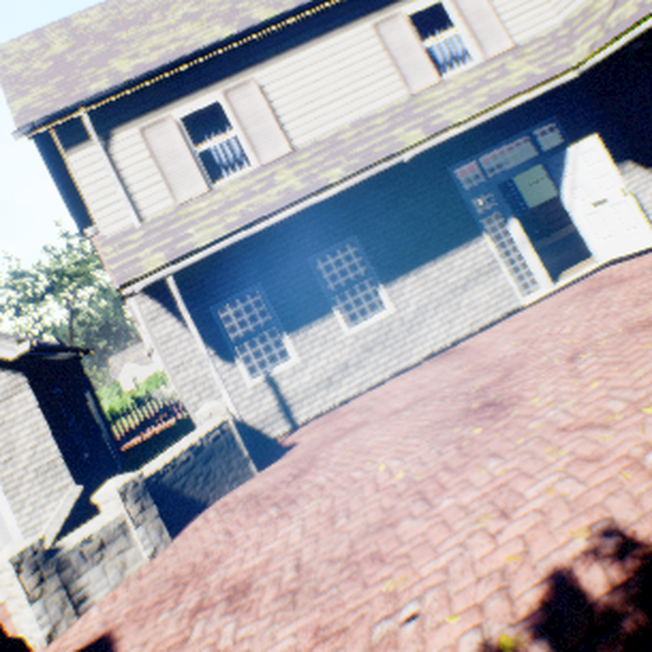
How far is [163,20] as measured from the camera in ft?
46.2

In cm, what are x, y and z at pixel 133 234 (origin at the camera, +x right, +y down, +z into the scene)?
(-344, -163, 1165)

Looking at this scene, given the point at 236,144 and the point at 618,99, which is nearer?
the point at 236,144

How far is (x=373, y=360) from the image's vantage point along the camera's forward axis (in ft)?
42.2

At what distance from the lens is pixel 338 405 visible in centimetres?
1311

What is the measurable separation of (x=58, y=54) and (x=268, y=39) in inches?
202

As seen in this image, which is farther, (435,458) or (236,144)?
(236,144)

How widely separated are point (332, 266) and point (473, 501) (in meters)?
8.03

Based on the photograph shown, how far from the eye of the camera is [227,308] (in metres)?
12.5

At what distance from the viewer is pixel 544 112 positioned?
1396 centimetres

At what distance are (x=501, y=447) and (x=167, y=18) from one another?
39.9 ft

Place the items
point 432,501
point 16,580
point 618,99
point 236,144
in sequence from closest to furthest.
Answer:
point 432,501
point 16,580
point 236,144
point 618,99

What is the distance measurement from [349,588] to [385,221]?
896 cm

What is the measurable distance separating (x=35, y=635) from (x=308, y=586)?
10.6 ft

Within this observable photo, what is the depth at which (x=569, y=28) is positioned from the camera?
535 inches

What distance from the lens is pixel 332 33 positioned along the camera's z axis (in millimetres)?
12985

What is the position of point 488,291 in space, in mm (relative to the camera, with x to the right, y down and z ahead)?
(2899, -712, 13466)

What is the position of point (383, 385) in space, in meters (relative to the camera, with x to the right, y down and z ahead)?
(0.91, 0.99, 12.65)

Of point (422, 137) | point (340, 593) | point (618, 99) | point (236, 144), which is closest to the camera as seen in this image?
point (340, 593)

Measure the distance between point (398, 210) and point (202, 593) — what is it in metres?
8.67

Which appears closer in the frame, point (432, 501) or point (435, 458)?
point (432, 501)

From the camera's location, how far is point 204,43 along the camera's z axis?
12172 millimetres

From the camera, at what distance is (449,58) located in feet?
45.8
